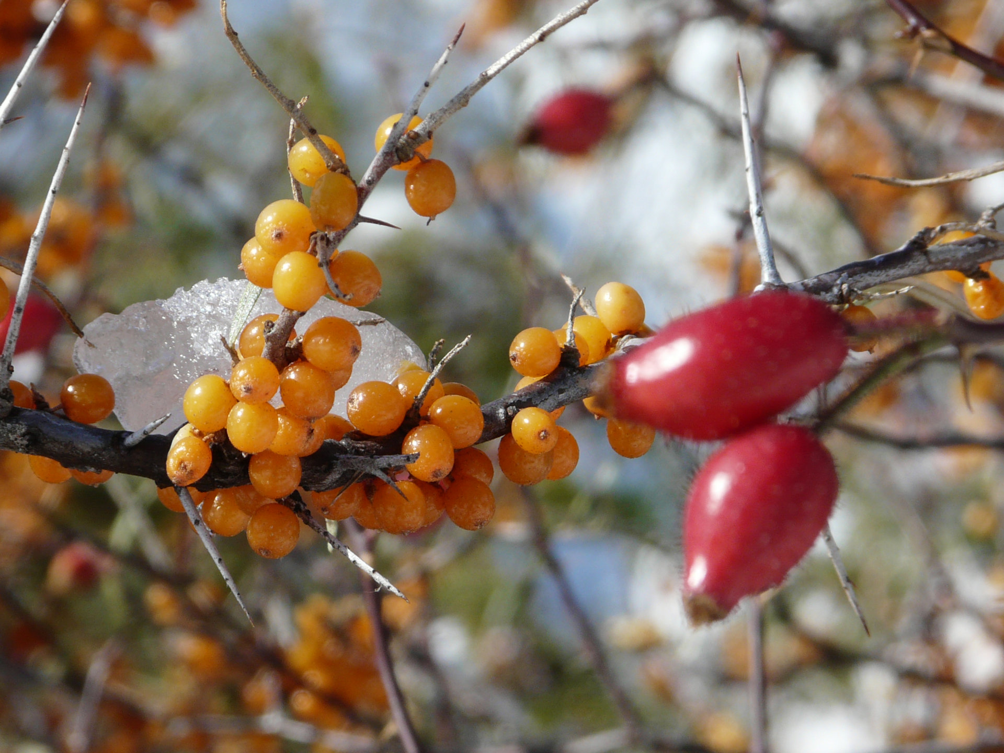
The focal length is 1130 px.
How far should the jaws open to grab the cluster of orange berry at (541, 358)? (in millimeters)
19 millimetres
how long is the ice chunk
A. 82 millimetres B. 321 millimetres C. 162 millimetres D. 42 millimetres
D
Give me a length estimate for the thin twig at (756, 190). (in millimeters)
27 millimetres
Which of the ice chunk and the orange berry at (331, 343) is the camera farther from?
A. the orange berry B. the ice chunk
B
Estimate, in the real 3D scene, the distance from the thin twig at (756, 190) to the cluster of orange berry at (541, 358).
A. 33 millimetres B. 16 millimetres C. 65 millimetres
A
